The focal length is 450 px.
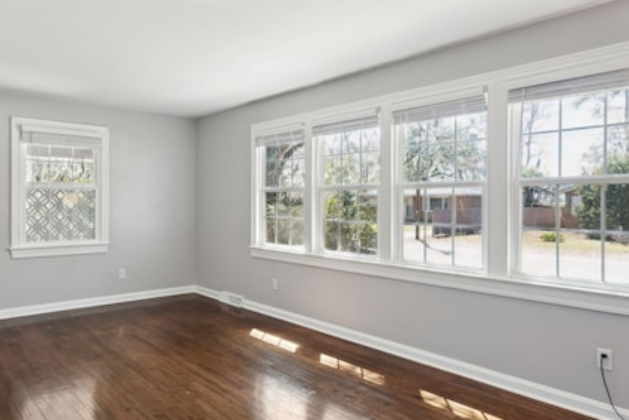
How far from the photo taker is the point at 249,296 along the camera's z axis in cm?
548

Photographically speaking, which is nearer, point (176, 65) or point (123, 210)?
point (176, 65)

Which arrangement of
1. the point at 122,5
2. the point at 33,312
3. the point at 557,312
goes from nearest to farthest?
the point at 122,5, the point at 557,312, the point at 33,312

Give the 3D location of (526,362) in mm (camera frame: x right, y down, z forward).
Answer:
(1421, 1044, 3312)

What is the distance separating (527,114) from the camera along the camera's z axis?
339cm

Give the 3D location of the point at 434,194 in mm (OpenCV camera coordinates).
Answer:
(965, -133, 3870)

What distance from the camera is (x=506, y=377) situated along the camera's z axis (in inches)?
134

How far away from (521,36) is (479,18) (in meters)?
0.39

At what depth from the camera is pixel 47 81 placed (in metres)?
4.19

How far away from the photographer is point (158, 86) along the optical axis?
178 inches

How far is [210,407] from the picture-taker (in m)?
2.84

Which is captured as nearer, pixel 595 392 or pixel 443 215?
pixel 595 392

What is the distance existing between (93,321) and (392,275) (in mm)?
3205

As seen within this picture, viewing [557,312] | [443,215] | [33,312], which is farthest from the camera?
[33,312]

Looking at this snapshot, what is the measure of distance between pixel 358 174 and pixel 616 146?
1.99m

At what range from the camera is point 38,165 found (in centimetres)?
484

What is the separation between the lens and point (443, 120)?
3.81 metres

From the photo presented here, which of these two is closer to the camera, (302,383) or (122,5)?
(122,5)

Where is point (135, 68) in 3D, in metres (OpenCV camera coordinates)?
(-1.66, -1.31, 3.91)

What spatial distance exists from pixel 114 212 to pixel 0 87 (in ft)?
6.33

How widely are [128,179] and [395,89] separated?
3613 millimetres

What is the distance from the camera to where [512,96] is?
3.39 meters

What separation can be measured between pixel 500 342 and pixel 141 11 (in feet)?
11.1
